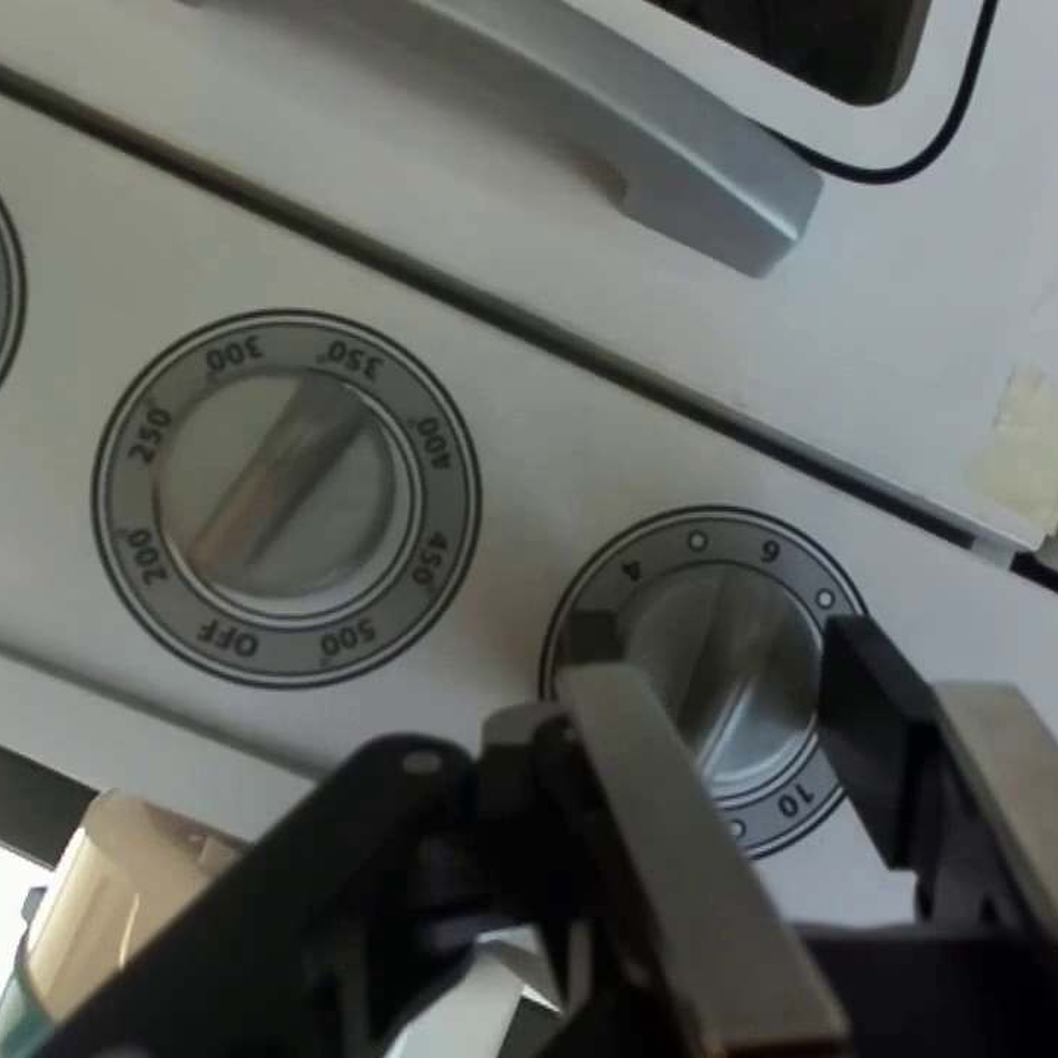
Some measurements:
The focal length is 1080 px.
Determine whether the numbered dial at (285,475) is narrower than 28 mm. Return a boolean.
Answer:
False
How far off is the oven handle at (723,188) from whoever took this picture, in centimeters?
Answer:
It's about 15.2 cm away.
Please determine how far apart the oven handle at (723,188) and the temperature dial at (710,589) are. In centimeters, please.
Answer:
About 6.0 cm apart.
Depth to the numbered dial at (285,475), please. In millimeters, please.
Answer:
Its depth is about 150 mm.
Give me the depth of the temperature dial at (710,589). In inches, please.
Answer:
The temperature dial at (710,589) sits about 6.7 in away.
